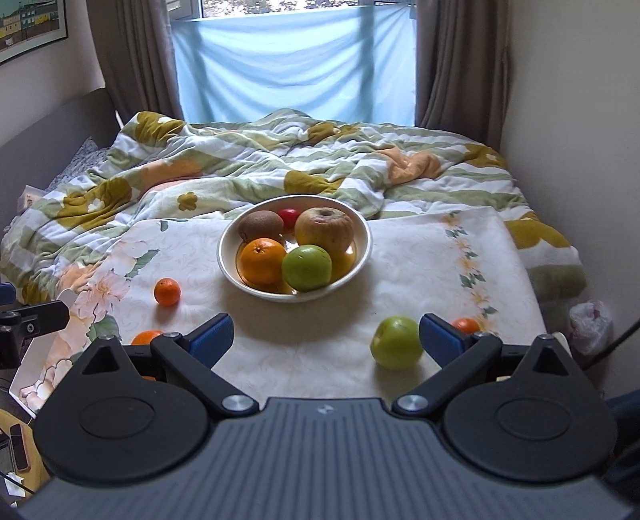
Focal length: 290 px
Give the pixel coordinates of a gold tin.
I don't see any gold tin in this image.

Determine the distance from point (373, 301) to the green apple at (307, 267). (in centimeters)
9.0 centimeters or so.

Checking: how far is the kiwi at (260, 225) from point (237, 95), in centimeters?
approx 139.7 centimeters

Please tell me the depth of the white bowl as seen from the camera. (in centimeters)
I'd estimate 37.4 centimeters.

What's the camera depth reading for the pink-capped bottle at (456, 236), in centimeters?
I don't see the pink-capped bottle anywhere in the frame.

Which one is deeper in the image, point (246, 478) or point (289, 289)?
Probably point (289, 289).

